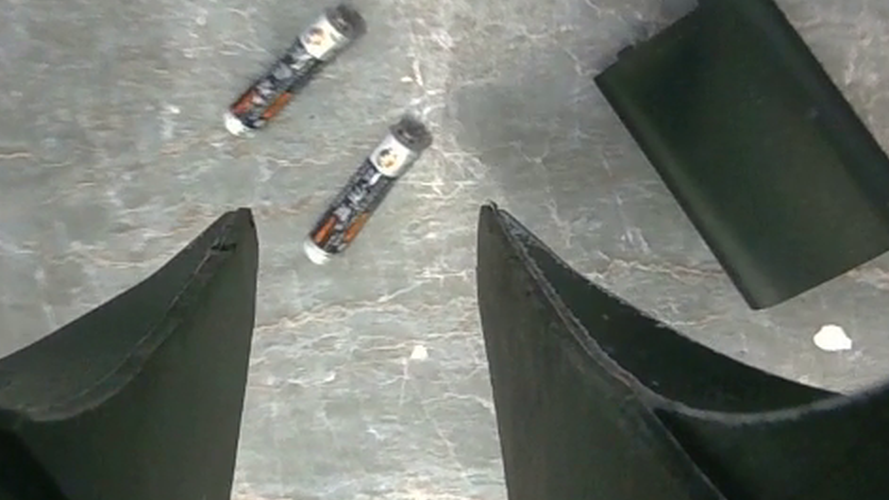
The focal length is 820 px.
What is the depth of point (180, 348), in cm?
8.8
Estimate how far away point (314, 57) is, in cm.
20.2
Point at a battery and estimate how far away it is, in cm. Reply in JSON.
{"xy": [408, 140], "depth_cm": 20.2}
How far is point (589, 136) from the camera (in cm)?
18.9
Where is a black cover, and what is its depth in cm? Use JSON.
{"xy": [791, 189], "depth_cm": 16.7}
